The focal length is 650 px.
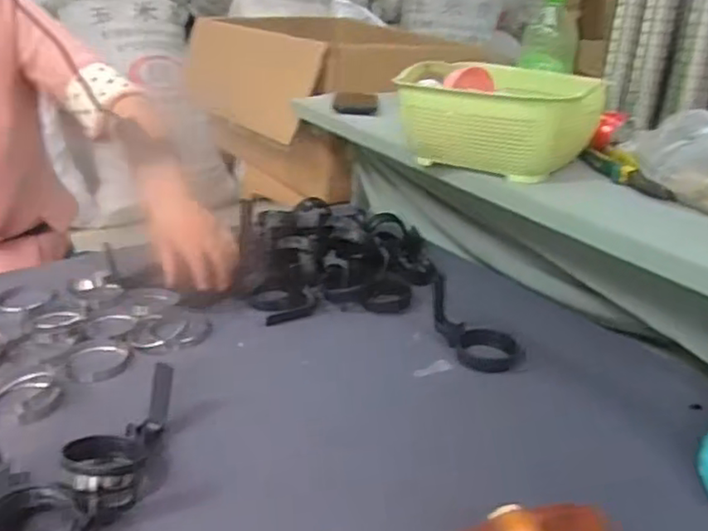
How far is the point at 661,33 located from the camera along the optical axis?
39.78 inches

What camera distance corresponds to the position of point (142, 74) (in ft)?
7.135

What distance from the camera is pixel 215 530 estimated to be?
53.1 cm

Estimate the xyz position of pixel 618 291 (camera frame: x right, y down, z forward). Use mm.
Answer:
(338, 33, 828)

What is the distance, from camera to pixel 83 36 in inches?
82.98

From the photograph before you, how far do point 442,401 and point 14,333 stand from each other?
50.3 cm

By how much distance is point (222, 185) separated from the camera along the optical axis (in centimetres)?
218.8

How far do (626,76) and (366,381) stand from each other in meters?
0.710

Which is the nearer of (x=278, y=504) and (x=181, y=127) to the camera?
(x=278, y=504)

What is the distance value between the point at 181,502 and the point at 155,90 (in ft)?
6.328

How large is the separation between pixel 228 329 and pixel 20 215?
0.473m

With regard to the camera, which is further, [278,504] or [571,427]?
[571,427]

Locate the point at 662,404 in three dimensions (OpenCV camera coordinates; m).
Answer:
(0.326, 0.147, 0.687)

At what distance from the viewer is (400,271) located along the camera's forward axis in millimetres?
919

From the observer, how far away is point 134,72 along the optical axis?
7.120 ft

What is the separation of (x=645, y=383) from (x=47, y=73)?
2.965 feet

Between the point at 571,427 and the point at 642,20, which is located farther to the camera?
the point at 642,20

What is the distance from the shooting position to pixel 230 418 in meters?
0.665

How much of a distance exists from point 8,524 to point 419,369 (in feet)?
1.376

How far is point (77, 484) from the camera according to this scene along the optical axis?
540mm

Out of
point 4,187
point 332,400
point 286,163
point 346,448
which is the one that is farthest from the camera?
point 286,163

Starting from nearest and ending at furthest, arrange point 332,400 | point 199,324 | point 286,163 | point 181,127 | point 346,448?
point 346,448 < point 332,400 < point 199,324 < point 286,163 < point 181,127

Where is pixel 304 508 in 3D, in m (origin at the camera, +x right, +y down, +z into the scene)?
(-0.041, 0.203, 0.544)
